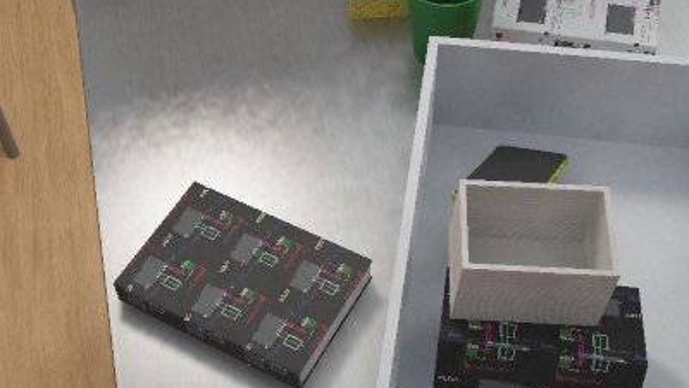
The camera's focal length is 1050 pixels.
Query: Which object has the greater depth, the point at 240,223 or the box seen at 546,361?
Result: the point at 240,223
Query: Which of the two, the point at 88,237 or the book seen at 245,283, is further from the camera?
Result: the point at 88,237
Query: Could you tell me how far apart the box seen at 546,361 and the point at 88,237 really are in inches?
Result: 51.7 inches
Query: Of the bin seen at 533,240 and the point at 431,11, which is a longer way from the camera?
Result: the point at 431,11
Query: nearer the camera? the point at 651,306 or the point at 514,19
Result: the point at 651,306
